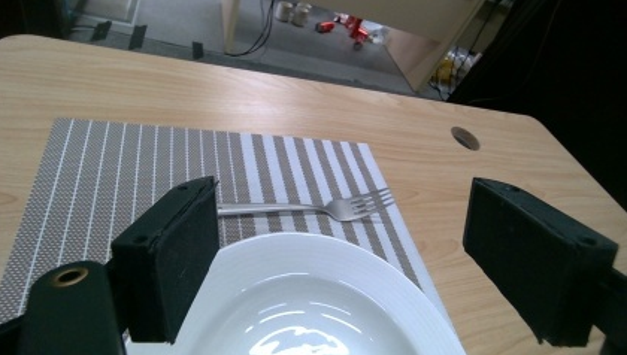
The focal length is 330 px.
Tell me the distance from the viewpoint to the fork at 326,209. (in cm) 30 centimeters
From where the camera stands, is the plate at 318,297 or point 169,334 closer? Point 169,334
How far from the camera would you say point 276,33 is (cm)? 197 centimeters
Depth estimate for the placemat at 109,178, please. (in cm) 25 centimeters
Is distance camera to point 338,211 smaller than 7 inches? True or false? False
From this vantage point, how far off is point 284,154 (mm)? 328 millimeters
